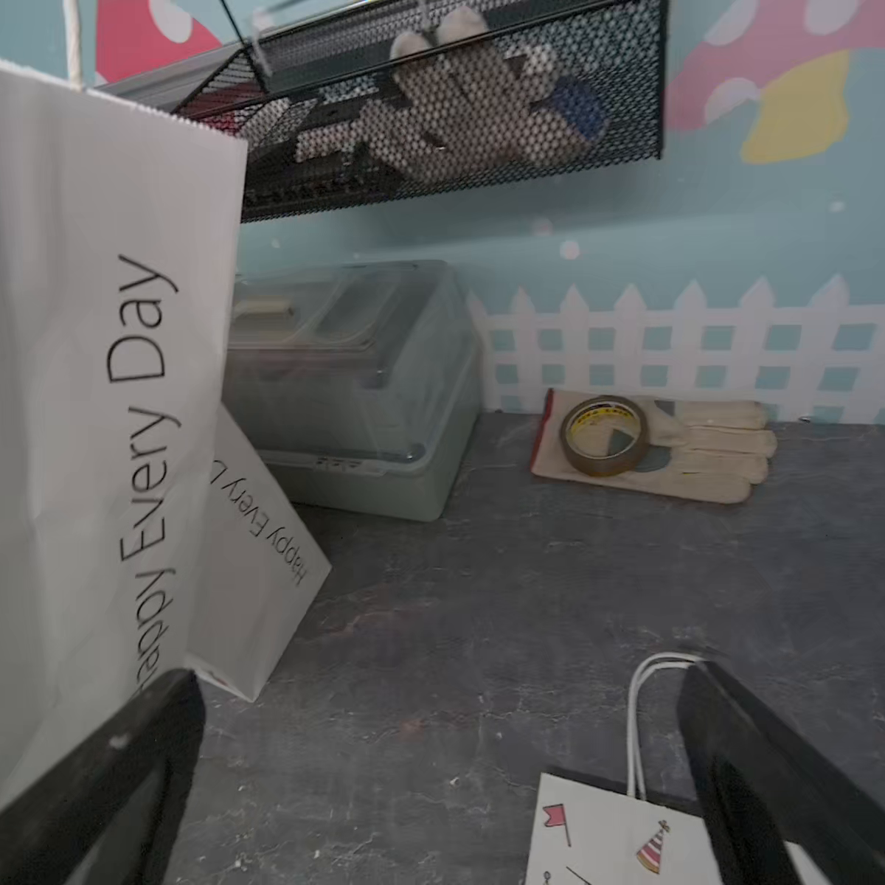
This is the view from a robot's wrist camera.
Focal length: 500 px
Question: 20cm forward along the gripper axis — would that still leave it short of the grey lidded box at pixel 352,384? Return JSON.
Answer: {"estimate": true}

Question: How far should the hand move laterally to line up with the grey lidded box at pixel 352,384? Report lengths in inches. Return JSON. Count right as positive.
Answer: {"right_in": -3.3}

